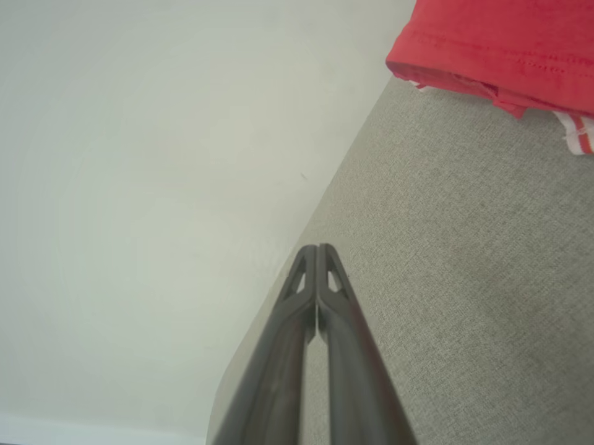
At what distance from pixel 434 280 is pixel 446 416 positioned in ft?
0.285

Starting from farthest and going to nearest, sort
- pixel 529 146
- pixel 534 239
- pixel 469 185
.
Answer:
1. pixel 469 185
2. pixel 529 146
3. pixel 534 239

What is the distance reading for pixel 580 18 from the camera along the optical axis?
12.8cm

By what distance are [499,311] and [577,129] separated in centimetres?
10.2

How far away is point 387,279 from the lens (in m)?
0.253

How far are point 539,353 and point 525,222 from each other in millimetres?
72

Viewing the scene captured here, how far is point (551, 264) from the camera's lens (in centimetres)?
13.8

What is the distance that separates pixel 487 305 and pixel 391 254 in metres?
0.104

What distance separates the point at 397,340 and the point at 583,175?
0.155 metres

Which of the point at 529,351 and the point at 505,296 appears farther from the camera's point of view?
the point at 505,296

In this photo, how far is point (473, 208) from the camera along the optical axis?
0.648 ft

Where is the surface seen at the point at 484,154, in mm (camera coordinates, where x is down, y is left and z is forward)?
(-50, -134, 206)

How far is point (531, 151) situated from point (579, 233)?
0.211 feet

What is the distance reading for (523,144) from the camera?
179mm

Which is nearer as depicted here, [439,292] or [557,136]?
[557,136]

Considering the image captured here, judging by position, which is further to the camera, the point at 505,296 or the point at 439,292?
the point at 439,292

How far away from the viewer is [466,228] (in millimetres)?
196

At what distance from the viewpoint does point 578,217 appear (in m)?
0.134

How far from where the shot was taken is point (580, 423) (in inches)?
4.11

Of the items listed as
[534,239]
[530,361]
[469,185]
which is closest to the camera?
[530,361]

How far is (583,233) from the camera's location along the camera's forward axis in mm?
129

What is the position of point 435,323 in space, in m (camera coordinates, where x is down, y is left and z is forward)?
(0.068, -0.093, 0.190)

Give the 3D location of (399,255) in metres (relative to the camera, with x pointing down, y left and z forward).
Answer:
(0.028, -0.088, 0.250)
